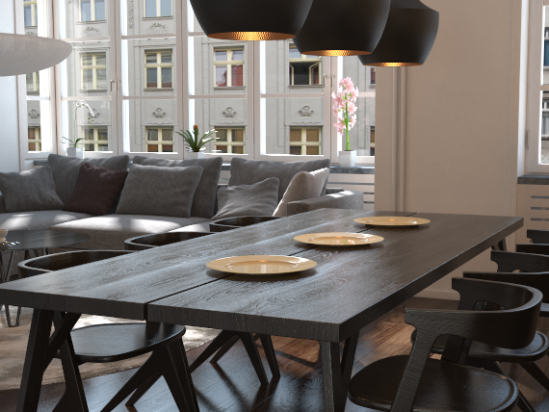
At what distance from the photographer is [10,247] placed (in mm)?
4655

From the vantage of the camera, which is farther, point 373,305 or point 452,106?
point 452,106

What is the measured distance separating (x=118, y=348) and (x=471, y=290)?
1.15m

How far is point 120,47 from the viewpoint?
7605 millimetres

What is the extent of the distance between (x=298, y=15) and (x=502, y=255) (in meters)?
1.24

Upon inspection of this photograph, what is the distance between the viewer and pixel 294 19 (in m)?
2.53

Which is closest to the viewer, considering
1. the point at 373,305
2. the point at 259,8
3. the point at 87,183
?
the point at 373,305

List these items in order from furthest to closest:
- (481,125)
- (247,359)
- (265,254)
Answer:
(481,125)
(247,359)
(265,254)

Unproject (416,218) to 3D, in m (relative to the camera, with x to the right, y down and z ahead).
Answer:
(0.67, 0.06, 4.03)

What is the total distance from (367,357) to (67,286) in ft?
6.77

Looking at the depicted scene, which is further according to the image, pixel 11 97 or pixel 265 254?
pixel 11 97

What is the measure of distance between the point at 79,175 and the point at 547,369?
14.1 feet

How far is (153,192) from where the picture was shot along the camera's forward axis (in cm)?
657

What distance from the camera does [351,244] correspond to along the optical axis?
125 inches

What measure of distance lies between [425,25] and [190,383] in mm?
1818

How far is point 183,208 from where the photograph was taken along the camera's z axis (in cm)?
642

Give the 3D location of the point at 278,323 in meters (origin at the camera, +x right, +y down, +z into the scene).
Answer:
(0.01, 0.29, 2.06)

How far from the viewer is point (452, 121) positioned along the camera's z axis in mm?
5411

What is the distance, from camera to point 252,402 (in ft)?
11.5

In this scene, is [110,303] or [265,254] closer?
[110,303]

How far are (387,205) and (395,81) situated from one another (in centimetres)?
82

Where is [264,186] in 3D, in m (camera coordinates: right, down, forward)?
(-0.07, -0.14, 6.21)

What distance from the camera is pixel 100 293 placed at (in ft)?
7.76
